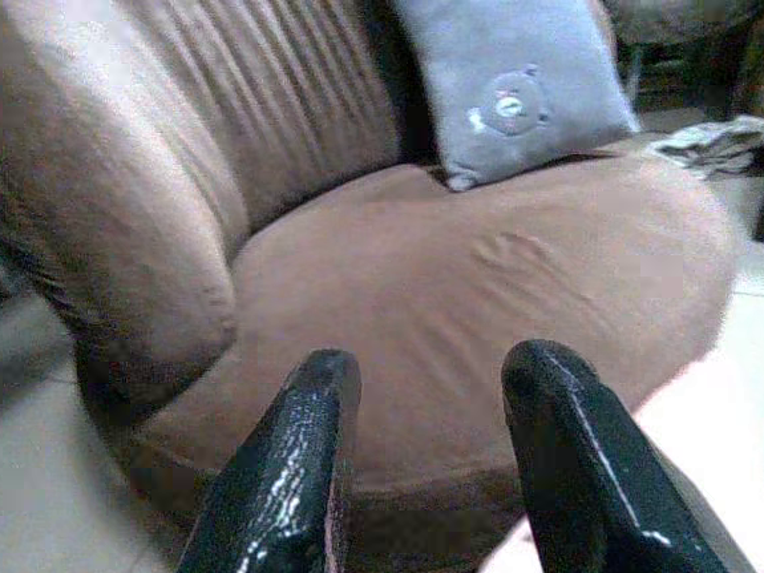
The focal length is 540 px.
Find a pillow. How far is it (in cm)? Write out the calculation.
Location: (525, 93)
Opposite edges: (428, 95), (605, 42)
Size in the image = √((605 − 428)² + (95 − 42)²) = 185 px
Physical size ≈ 23.6 cm
Depth = focal length × physical size ÷ size in the image = 540 × 23.6 ÷ 185 = 68.9 cm
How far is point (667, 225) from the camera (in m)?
0.565
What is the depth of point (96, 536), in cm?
77.3
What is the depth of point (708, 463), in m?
0.375
